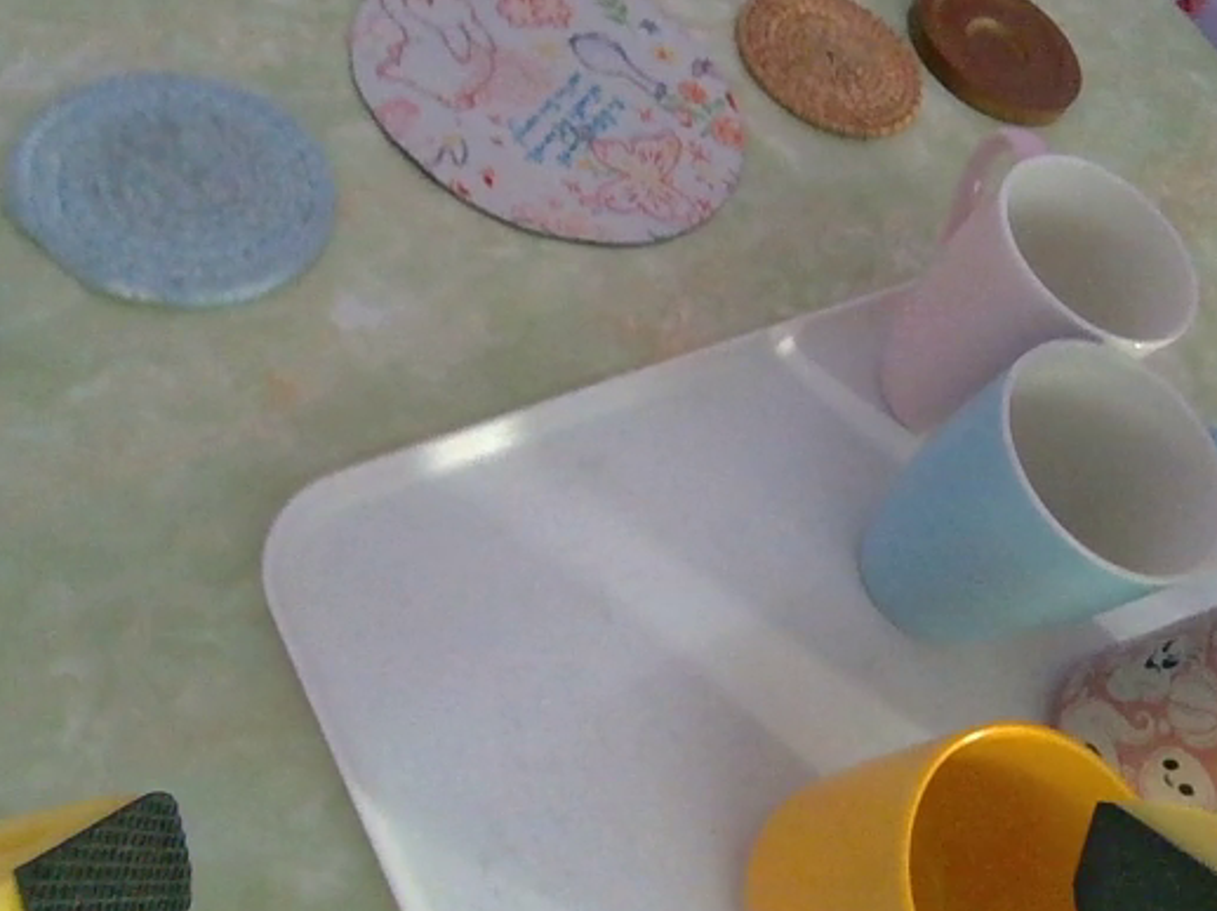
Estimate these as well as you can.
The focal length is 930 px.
Q: Which is farther away in this picture, the pale pink cup @ (1058, 253) or the yellow cup @ (933, 874)?
A: the pale pink cup
Q: Which of the white tray @ (582, 629) and the round pink coaster @ (530, 81) is at the front, depth-wise?
A: the white tray
Q: Determine whether the blue cup @ (1069, 493) is wider than 0.19 m. Return a boolean.
A: false
Q: How long does the blue cup @ (1069, 493) measure from end to end (m)?
A: roughly 0.122 m
